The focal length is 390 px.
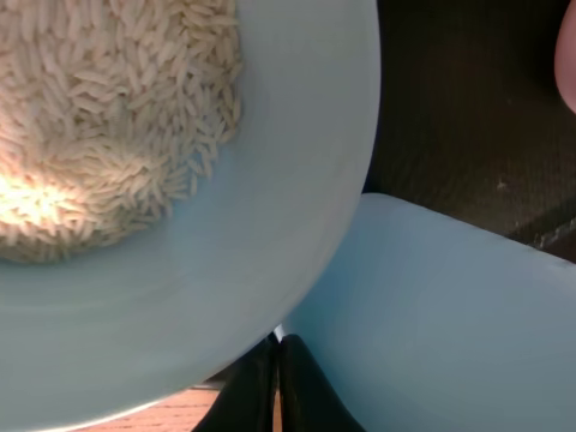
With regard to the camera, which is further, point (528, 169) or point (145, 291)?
point (528, 169)

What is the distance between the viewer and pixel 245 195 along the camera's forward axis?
10.3 centimetres

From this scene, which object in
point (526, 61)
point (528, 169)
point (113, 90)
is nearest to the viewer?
point (113, 90)

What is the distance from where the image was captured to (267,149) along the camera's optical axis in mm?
99

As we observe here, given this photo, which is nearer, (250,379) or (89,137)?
(250,379)

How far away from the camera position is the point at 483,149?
13.0 cm

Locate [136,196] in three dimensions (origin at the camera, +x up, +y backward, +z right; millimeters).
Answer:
(5, -106, -42)

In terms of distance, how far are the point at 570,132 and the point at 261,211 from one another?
11.4 cm

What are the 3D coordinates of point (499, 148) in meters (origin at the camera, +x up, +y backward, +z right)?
(0.023, -0.132, 0.071)

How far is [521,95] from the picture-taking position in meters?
0.123

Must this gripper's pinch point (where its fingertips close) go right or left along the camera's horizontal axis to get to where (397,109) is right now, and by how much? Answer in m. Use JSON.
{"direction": "right", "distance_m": 0.036}

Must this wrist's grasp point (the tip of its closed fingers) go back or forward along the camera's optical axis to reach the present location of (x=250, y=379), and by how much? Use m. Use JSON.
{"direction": "back", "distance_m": 0.026}

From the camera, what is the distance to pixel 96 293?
10.1 centimetres

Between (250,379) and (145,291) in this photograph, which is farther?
(145,291)

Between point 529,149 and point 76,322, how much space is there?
5.91 inches

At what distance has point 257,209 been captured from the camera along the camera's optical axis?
9.9 cm

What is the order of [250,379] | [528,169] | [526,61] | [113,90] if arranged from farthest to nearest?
[528,169], [526,61], [113,90], [250,379]

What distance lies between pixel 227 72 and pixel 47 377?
84 mm

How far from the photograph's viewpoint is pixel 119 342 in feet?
0.303

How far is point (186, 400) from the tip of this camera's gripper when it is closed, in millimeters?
88

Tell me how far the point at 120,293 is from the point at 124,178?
31 mm

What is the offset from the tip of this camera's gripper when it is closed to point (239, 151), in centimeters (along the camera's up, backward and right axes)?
(5.1, -1.1, -1.0)

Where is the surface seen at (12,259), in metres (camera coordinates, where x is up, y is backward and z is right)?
(-0.012, -0.101, -0.074)

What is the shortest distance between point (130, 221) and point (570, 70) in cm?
13.6

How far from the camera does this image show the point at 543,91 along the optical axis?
0.125 m

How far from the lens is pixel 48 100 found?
0.287ft
